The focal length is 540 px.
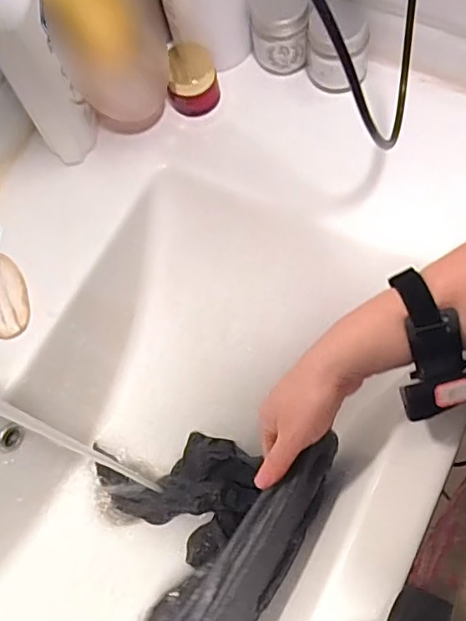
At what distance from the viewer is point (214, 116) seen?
2.019 feet

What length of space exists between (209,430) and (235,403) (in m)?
0.045

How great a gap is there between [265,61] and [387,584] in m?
0.531

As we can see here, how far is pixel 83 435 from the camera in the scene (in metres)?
0.613

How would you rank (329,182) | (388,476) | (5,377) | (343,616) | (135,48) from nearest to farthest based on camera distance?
(343,616) < (388,476) < (5,377) < (329,182) < (135,48)

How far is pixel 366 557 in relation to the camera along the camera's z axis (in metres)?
0.381

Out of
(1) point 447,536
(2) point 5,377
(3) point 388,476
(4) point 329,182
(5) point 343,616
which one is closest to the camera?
(1) point 447,536

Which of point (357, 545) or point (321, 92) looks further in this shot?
point (321, 92)

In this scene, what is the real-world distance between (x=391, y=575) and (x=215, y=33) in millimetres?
548

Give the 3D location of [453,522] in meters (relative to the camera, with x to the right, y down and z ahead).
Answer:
(0.144, 0.137, 0.315)

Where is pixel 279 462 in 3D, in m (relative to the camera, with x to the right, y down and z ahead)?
(0.037, 0.121, 0.413)

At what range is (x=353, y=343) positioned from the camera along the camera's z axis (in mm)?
376

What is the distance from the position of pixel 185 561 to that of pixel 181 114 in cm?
46.9

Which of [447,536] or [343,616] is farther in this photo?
[343,616]

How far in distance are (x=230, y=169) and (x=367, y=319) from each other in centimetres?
27.4

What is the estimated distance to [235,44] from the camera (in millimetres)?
629

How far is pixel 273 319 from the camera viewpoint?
0.591 meters

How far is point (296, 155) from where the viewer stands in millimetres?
589

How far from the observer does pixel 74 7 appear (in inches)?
23.51

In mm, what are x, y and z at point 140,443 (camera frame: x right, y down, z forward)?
(-105, 157, 626)

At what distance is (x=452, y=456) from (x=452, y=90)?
1.281 feet

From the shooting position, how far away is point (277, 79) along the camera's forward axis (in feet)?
2.076

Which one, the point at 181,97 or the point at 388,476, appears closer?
the point at 388,476
